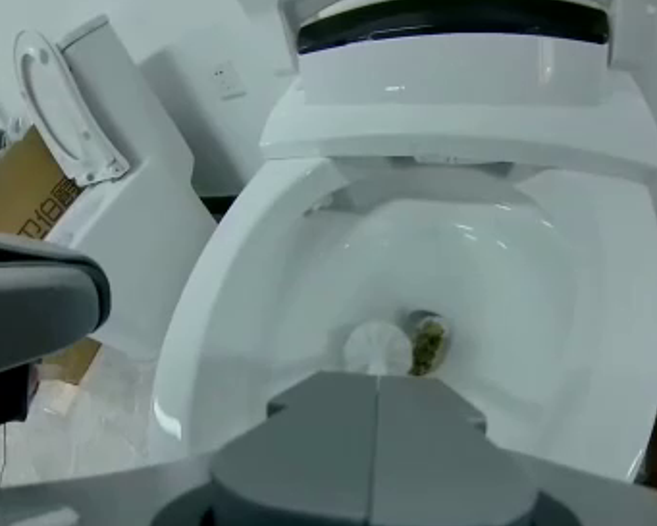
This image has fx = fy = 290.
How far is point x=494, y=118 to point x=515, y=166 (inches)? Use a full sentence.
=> Point x=494, y=118 and point x=515, y=166 are 2.2 in apart.
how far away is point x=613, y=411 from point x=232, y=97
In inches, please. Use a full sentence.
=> The distance from point x=232, y=97 to point x=613, y=411 is 32.1 in.
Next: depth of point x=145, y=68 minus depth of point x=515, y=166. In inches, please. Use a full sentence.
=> The range offset of point x=145, y=68 beyond point x=515, y=166 is 16.3 in.
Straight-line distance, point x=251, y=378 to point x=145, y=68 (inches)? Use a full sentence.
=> The actual distance between point x=251, y=378 and point x=145, y=68 is close to 33.2 in.
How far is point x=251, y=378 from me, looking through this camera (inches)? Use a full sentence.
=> In camera coordinates, point x=251, y=378 has a depth of 10.1 in.
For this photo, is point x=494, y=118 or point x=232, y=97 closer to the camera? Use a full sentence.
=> Measured from the camera, the closer of point x=494, y=118 and point x=232, y=97 is point x=494, y=118.
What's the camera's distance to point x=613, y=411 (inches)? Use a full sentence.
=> The distance from the camera to point x=613, y=411 is 3.9 in.
